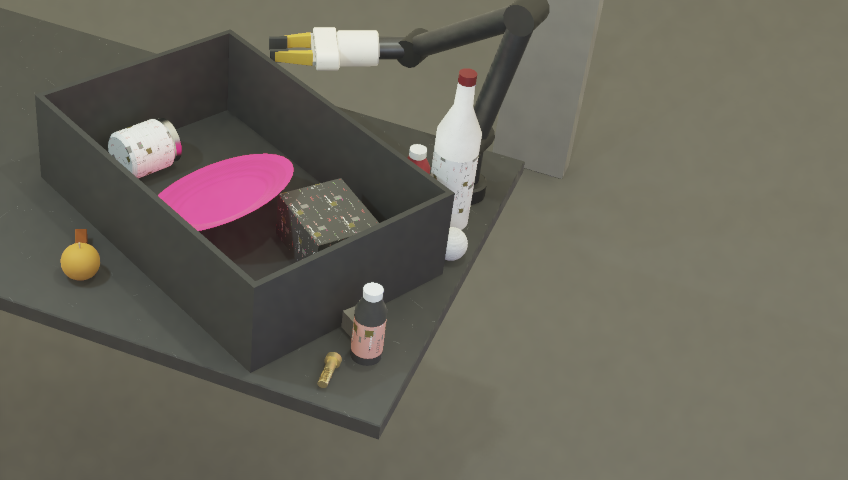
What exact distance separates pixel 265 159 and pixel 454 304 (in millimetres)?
1088

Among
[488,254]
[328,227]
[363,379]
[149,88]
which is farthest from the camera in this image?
[488,254]

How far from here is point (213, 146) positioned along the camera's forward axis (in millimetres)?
2540

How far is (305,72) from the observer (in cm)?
415.7

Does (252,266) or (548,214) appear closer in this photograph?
(252,266)

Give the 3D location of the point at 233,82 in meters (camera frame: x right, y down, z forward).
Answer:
(-0.354, -0.292, 2.584)

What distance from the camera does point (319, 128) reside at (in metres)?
2.428

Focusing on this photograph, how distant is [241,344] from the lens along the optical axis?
208.8 centimetres

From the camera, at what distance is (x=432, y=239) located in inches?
88.69

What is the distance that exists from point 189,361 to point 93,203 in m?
0.363

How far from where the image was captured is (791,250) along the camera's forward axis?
3.728m

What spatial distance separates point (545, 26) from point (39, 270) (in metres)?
1.771

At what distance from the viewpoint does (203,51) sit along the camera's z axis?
2512 mm

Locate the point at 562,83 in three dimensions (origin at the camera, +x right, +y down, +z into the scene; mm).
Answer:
(367, -415, 3690)

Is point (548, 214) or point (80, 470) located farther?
point (548, 214)

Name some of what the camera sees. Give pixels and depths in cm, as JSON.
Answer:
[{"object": "bolt", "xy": [329, 368], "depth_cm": 209.8}, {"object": "box", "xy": [320, 217], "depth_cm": 227.4}]

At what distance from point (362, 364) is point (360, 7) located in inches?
100.07

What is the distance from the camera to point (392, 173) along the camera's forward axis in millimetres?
2315
